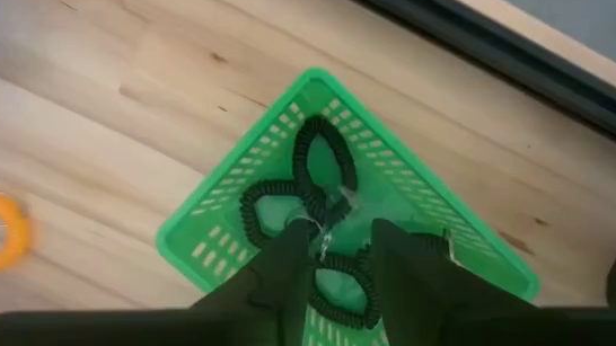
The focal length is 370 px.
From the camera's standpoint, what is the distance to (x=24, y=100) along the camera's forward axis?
0.216 metres

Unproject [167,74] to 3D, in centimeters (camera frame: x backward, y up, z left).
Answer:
(-21.7, 5.8, 8.4)

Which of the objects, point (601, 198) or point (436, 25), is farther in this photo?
point (601, 198)

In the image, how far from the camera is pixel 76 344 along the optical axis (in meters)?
0.035

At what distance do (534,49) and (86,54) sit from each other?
10.21 inches

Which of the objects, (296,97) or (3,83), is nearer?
(296,97)

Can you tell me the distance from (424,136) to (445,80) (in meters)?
0.036

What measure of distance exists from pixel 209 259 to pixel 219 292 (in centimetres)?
13.2

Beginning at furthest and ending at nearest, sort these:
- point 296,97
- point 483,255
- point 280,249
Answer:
point 483,255
point 296,97
point 280,249

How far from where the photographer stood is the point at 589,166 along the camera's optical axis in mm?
230

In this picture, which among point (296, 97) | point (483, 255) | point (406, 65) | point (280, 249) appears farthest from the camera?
point (406, 65)

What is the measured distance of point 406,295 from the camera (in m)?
0.077

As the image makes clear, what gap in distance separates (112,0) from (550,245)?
0.309 meters

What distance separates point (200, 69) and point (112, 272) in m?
0.139

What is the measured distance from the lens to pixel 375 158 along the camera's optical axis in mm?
209

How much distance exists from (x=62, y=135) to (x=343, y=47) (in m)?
0.177

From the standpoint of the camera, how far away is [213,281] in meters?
0.177

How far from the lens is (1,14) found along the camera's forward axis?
0.687 ft

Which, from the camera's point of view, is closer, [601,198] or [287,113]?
[287,113]

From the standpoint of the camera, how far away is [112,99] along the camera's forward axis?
0.217 metres

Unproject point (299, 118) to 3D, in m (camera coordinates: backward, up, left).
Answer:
(-0.203, 0.030, 0.005)

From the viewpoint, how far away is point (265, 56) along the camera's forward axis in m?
0.217

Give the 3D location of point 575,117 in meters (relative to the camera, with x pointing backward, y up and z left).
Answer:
(-0.226, 0.034, -0.167)
